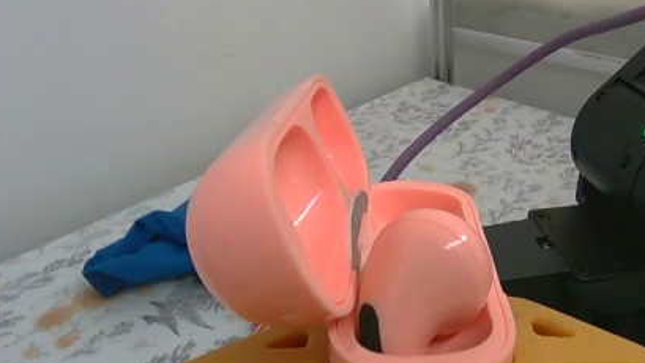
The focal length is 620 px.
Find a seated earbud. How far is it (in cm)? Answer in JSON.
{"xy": [428, 272], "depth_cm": 7.0}
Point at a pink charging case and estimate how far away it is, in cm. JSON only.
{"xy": [273, 240], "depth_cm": 6.2}
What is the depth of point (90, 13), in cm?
67.3
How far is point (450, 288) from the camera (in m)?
0.070
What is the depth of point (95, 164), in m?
0.717
